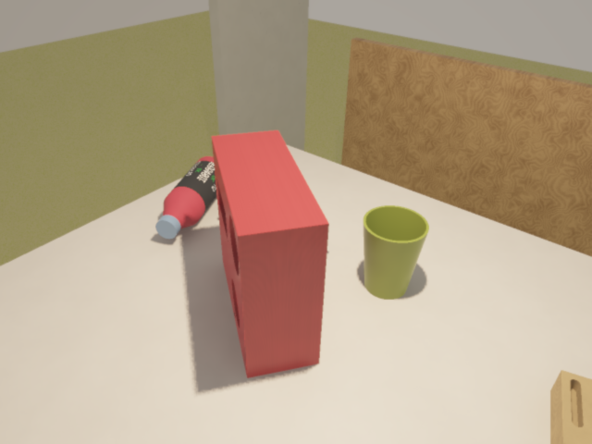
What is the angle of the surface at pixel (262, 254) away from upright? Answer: 0 deg
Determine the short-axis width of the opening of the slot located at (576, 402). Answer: 0.4 inches
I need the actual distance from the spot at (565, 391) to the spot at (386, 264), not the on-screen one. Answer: 8.1 inches
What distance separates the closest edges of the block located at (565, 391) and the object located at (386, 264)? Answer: 6.9 inches
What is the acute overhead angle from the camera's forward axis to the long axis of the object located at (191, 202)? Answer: 13 deg
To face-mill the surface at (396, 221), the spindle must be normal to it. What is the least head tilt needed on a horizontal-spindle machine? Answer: 7 deg
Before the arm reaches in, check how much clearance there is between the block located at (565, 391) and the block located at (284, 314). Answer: 8.6 inches
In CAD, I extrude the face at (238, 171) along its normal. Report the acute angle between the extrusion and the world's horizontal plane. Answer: 90 deg
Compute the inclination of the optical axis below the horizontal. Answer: 35 deg
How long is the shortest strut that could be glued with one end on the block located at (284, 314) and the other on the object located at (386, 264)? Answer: 3.1 inches
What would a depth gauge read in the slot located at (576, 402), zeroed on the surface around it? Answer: 0.5 inches
